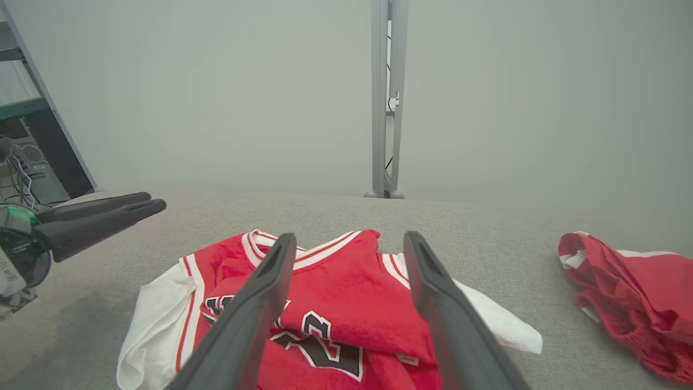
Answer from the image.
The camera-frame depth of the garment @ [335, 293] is 21.0 centimetres.
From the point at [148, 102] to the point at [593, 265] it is 96.9 centimetres.
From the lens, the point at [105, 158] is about 84.0 centimetres away.
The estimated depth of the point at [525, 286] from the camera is 26.2 centimetres.
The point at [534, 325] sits 22.4 centimetres from the camera.
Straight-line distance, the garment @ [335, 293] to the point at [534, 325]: 17.3 centimetres.
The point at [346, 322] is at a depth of 17.9 centimetres.
